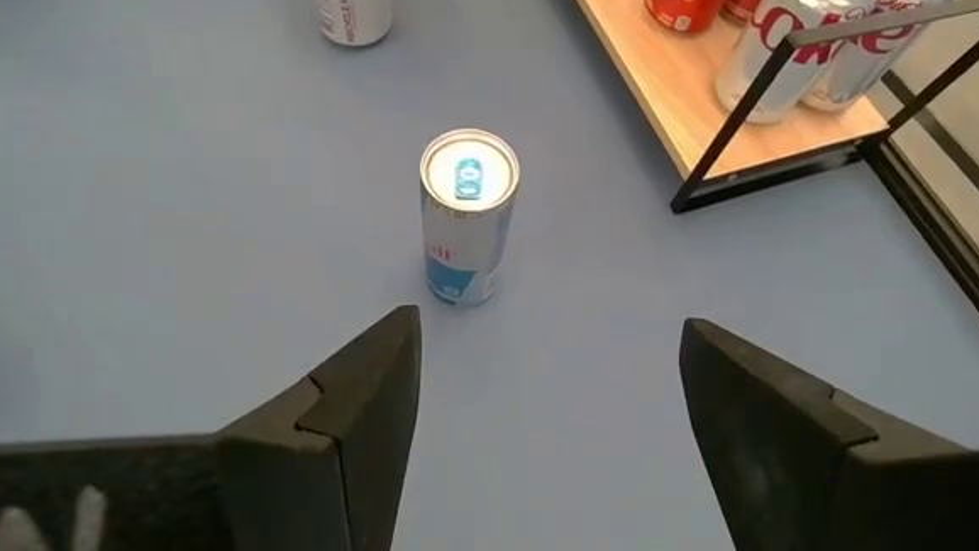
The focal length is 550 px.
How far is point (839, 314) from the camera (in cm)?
41.5
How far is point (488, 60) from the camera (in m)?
0.508
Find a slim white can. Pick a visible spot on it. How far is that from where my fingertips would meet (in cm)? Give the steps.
Where the fingertips would meet: pixel (561, 342), depth ≈ 10.9 cm
Slim white can: pixel (470, 168), depth ≈ 29.0 cm
Ahead = object depth − fingertip depth = 29.0 − 10.9 = 18.1 cm
Right of the fingertips ≈ -3.0 cm
Down from the fingertips ≈ -6.0 cm
Straight-line distance = √(ahead² + right² + down²) = √(18.1² + (-3.0)² + (-6.0)²) = 19.3 cm
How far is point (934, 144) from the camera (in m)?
1.539
